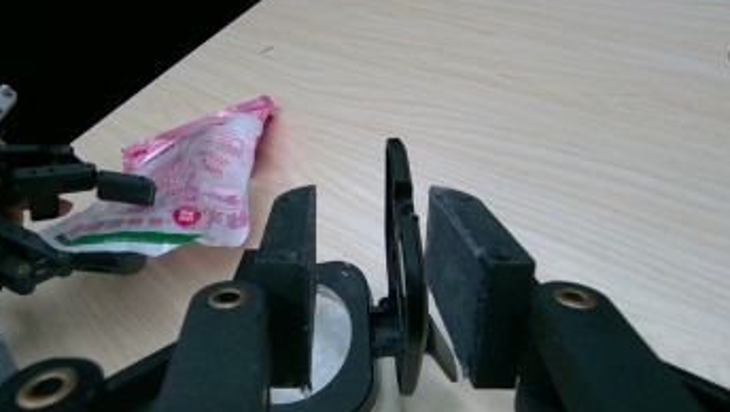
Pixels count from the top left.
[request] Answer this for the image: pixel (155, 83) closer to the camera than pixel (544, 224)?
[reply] no
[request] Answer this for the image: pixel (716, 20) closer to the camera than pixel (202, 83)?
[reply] yes
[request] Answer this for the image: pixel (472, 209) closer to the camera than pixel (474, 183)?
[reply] yes
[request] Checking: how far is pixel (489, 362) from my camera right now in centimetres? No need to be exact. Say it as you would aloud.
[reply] eight centimetres
